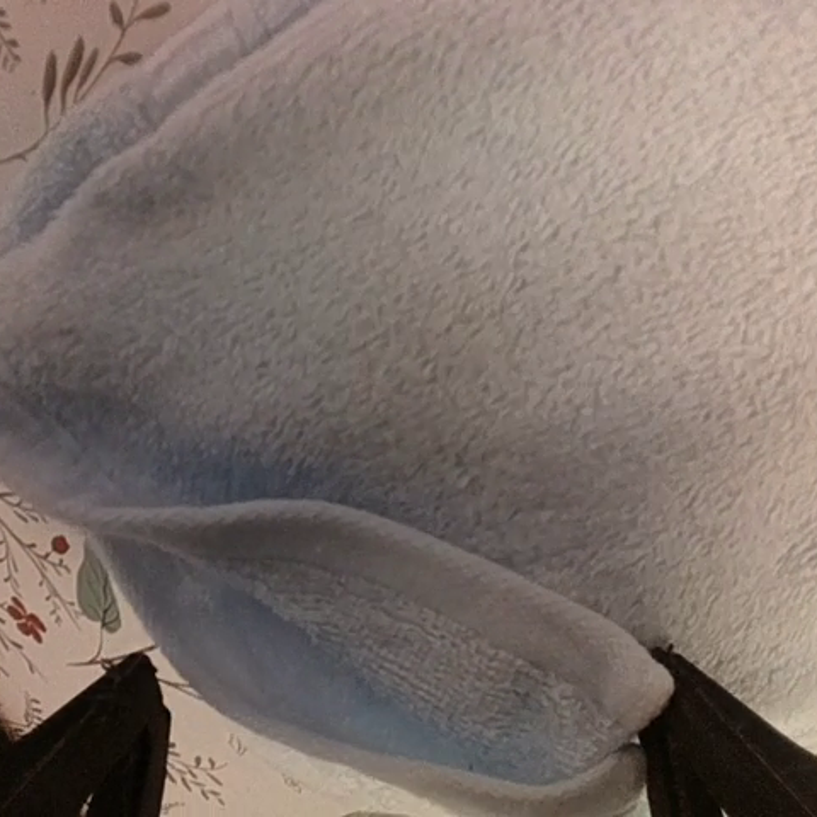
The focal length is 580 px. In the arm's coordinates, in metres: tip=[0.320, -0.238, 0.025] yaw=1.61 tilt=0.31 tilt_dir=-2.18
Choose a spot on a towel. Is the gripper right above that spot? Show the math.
Towel: pixel (462, 353)
Where the gripper would land: (403, 692)
Error right in the picture ≈ 0.007 m
Error up in the picture ≈ 0.060 m
Picture right, in the arm's axes = (cos(yaw), sin(yaw)) = (cos(1.61), sin(1.61)) = (-0.039, 0.999)
Picture up, in the arm's axes = (-sin(yaw), cos(yaw)) = (-0.999, -0.039)
Move = error right · picture right + error up · picture up = 0.007 · (-0.039, 0.999) + 0.060 · (-0.999, -0.039) = (-0.060, 0.005) m
Goal = tip + move = (0.320, -0.238) + (-0.060, 0.005) = (0.260, -0.233) m
Distance to move = √((-0.060)² + 0.005²) = 0.060 m
Lined up (within 0.02 m)? 0.060 ≥ 0.02, so no
